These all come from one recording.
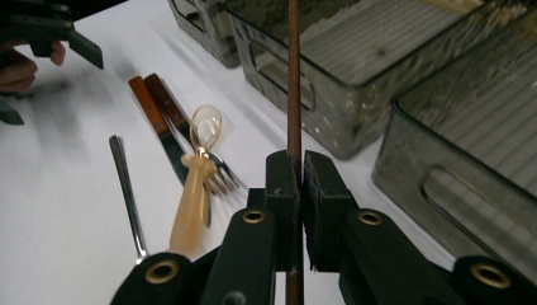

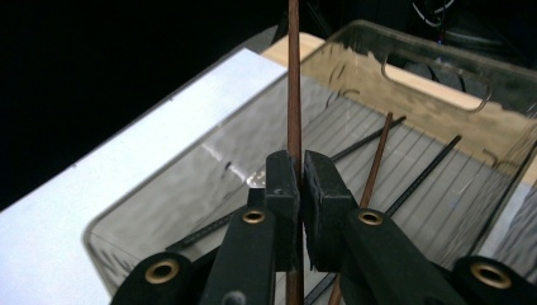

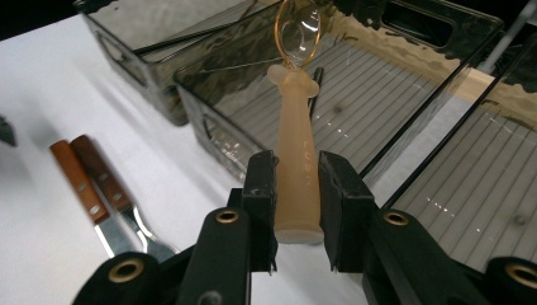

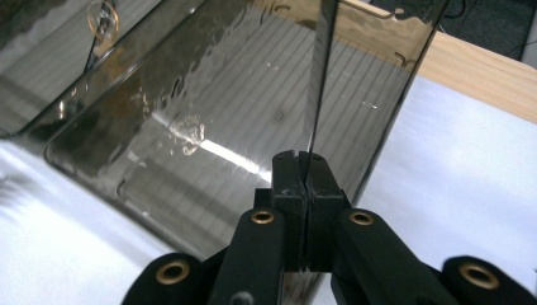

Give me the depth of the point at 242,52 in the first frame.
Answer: Estimated at 25.8 cm.
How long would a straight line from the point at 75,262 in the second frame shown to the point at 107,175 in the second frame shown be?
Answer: Close to 8.3 cm.
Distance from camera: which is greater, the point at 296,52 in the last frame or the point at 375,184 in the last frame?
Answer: Looks like the point at 296,52 in the last frame.
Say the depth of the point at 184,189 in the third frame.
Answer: About 23.5 cm from the camera.
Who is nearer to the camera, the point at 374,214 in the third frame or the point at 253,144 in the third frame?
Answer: Pretty sure it's the point at 374,214 in the third frame.
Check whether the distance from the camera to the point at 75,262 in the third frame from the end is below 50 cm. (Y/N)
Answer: Y.
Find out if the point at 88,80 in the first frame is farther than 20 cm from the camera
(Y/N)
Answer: Y.
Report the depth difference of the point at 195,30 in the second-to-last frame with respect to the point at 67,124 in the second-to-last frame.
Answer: by 10.1 cm
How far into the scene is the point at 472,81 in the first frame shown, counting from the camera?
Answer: Roughly 20.1 cm from the viewpoint.
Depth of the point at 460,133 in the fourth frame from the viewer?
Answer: Roughly 23.8 cm.
